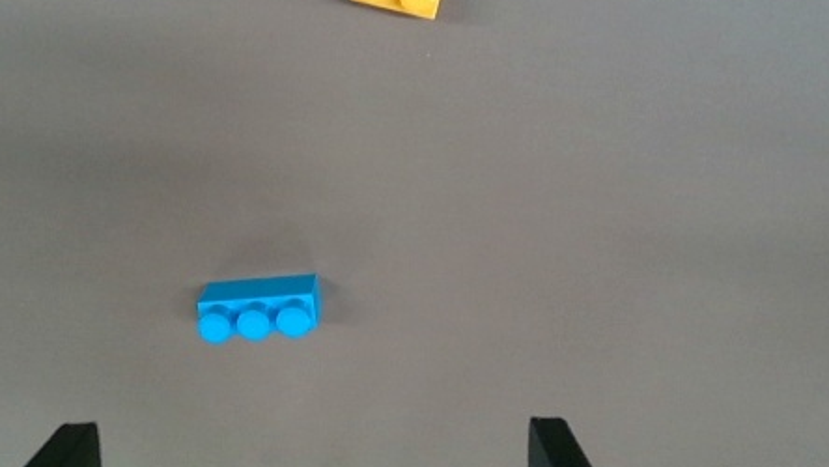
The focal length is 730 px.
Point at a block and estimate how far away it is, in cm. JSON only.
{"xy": [252, 309], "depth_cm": 58.1}
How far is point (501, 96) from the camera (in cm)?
56.5
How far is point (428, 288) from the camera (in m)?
0.616
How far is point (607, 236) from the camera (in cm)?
59.7
